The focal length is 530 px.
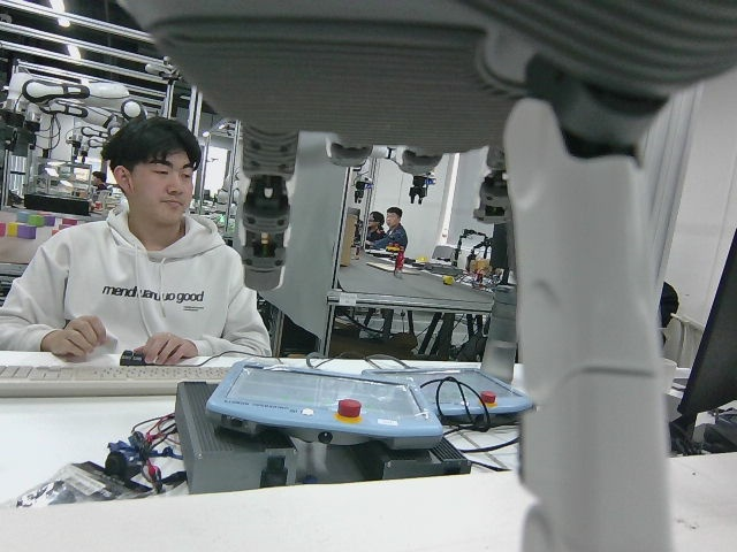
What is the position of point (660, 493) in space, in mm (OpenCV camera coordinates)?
(39, 29, 71)

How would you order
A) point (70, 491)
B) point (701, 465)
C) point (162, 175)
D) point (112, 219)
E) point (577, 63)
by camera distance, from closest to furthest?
point (577, 63), point (70, 491), point (701, 465), point (162, 175), point (112, 219)

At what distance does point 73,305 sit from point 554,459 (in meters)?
1.378

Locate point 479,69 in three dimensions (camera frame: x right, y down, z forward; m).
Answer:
(0.018, -0.033, 0.086)

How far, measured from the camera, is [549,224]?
7.6 centimetres

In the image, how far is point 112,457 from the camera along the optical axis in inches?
24.97

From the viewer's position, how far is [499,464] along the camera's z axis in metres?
0.853

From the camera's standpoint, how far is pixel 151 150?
1.214m

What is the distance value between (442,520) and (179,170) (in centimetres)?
103.6

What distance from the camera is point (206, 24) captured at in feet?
0.266

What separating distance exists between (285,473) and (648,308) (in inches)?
24.88

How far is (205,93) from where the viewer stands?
95 millimetres

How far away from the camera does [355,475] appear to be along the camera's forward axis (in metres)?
0.707

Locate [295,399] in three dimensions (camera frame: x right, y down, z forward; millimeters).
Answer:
(-100, 168, 709)

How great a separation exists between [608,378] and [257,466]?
62.2 centimetres

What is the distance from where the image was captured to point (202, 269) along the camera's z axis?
1.396 m

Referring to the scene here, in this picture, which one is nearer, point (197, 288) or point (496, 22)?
point (496, 22)

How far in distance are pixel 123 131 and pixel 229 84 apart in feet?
4.268

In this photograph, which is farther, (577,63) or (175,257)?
(175,257)

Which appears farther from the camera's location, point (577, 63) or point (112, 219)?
point (112, 219)

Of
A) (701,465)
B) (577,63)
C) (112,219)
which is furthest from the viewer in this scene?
(112,219)

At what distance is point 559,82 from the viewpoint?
7.6 centimetres
